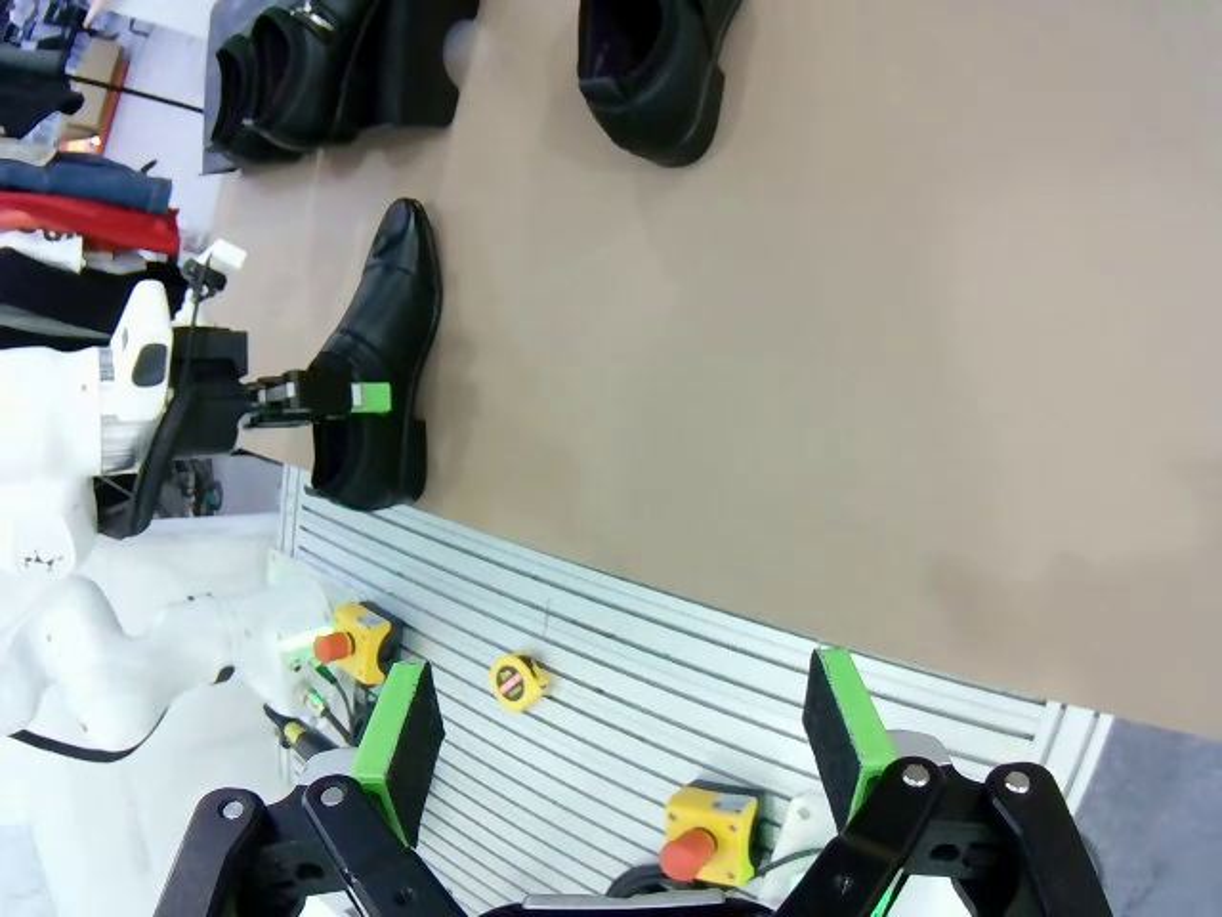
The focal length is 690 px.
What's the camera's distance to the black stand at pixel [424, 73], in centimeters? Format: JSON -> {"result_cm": 52.5}
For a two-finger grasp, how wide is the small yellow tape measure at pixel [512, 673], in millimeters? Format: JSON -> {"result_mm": 62}
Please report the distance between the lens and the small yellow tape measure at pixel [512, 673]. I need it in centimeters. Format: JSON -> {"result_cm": 70.3}
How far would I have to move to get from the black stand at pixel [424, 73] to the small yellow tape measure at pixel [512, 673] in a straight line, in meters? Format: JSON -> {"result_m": 0.594}
